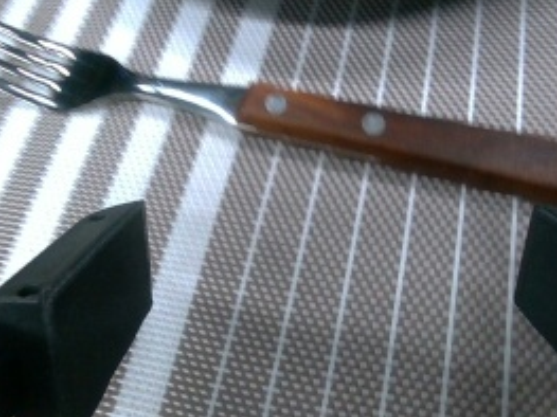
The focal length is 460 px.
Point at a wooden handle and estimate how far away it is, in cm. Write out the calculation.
Position in the image: (541, 170)
Endpoints: (429, 175), (441, 119)
Span in pixels = sqrt((441 - 429)^2 + (175 - 119)^2) = 57 px
Actual span: about 1.5 cm
Distance from the camera = focal length * actual span / span in pixels = 460 * 1.5 / 57 = 12.1 cm
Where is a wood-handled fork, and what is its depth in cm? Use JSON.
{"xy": [58, 75], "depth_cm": 15.1}
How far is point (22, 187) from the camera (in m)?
0.138
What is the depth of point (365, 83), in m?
0.136
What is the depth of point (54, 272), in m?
0.068
